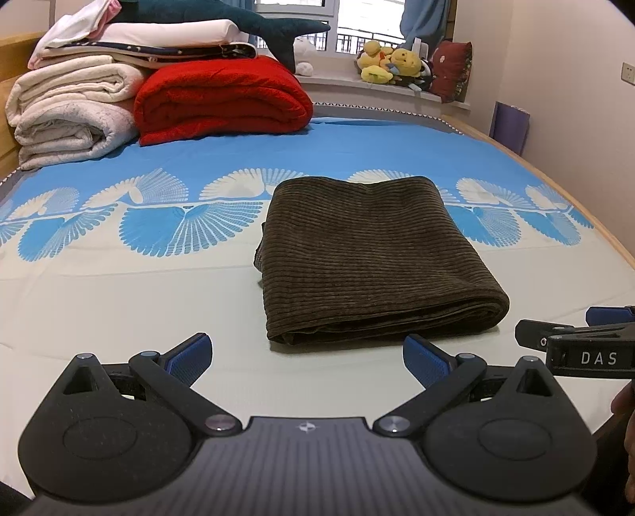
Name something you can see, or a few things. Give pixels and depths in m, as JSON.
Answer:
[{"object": "dark olive corduroy pants", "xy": [373, 258], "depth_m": 0.425}, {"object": "red blanket", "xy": [222, 99], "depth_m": 0.873}, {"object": "bed sheet", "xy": [119, 286], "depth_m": 0.414}]

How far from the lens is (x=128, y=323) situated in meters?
0.36

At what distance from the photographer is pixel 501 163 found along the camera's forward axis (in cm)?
101.7

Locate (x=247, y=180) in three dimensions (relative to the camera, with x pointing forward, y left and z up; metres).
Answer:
(0.713, 0.159, 0.223)

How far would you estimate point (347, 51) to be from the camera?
2.06m

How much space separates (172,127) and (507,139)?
1722 mm

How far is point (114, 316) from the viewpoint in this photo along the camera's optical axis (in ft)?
1.21

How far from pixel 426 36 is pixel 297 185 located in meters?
2.16

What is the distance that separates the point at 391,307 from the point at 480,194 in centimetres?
64.5

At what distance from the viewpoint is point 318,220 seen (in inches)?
18.28

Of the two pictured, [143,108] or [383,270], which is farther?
[143,108]

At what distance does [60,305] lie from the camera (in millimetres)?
364

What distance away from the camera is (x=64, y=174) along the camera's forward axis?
2.511 ft

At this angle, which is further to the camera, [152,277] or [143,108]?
[143,108]

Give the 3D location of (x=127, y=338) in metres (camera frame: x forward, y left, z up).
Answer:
(0.344, 0.252, -0.096)

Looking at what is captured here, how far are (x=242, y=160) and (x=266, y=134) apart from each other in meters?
0.28

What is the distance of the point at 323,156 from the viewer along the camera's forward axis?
86.6 centimetres

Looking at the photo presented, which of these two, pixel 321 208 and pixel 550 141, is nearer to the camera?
pixel 321 208
